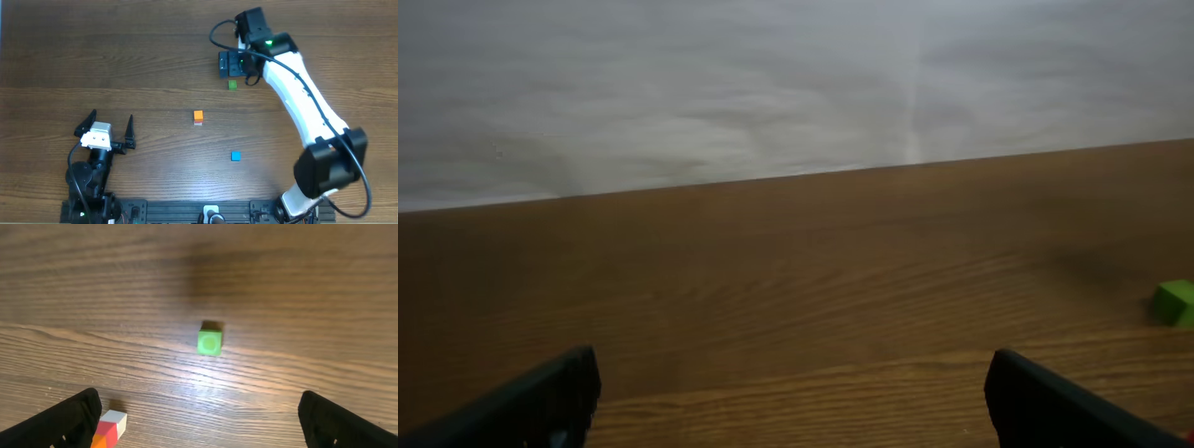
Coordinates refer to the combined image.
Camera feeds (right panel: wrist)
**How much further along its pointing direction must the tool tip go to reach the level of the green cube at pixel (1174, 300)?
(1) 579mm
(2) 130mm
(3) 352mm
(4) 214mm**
4

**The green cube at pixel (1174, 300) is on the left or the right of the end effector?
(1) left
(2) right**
2

